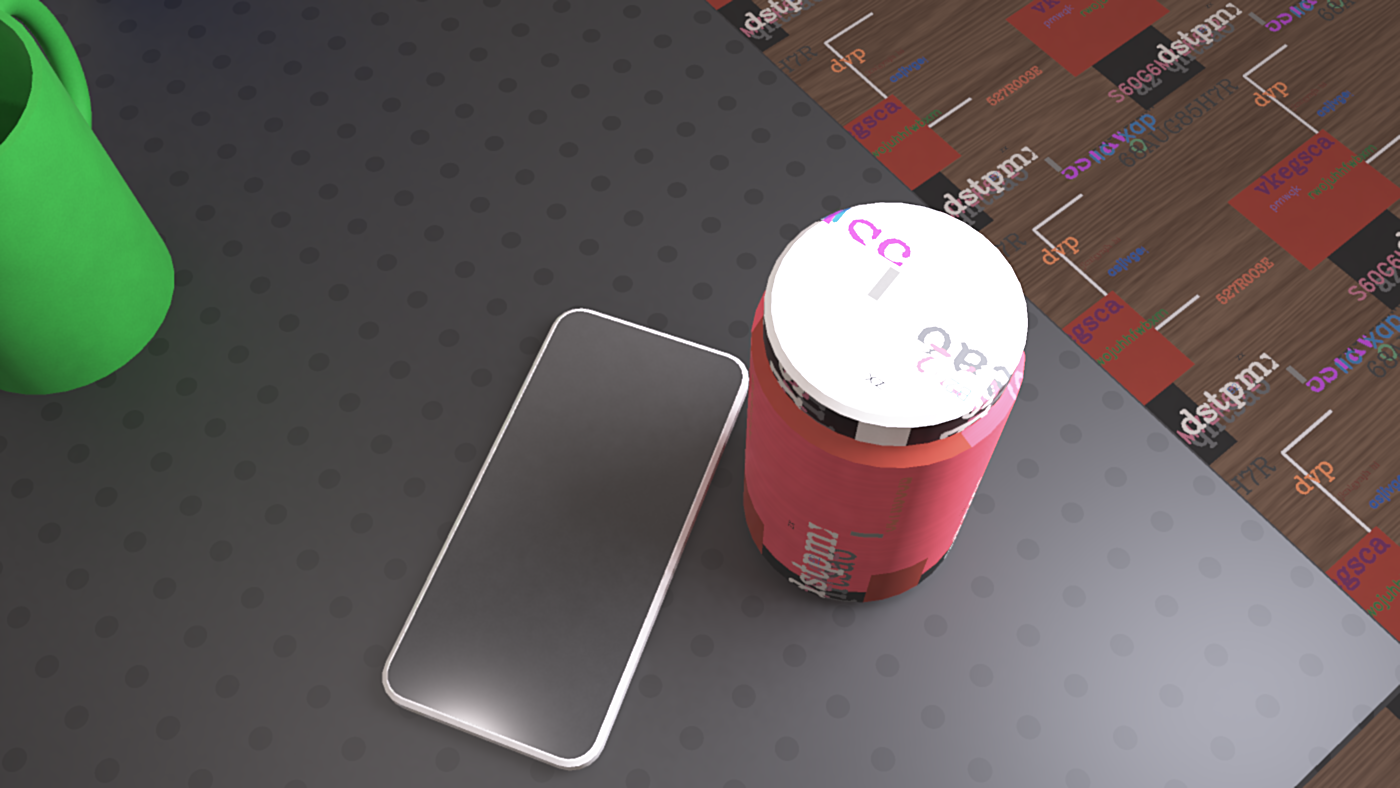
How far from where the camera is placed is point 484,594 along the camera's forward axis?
17.49 inches

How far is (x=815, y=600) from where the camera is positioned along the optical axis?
1.479 feet

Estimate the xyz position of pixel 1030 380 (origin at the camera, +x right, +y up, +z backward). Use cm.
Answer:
(12.2, 0.5, -49.0)

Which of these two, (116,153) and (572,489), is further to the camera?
(116,153)

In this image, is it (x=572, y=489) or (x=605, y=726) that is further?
(x=572, y=489)

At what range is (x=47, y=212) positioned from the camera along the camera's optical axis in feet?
1.40

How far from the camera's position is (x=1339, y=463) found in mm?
1197

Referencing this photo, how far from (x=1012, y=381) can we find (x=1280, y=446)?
95.7 cm

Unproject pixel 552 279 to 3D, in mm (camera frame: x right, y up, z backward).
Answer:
(-57, 44, -512)

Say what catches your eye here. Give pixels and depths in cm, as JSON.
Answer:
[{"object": "jar", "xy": [877, 396], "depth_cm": 33.7}]

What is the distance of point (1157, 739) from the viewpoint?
42.8 centimetres

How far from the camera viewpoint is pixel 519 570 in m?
0.45

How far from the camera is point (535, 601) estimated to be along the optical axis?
443mm

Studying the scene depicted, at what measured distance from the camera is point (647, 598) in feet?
1.45

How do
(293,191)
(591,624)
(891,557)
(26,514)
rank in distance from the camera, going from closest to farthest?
(891,557), (591,624), (26,514), (293,191)

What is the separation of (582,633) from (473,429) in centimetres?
9.1

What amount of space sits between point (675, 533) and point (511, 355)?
0.10 m

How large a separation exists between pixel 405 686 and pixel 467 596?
35 mm
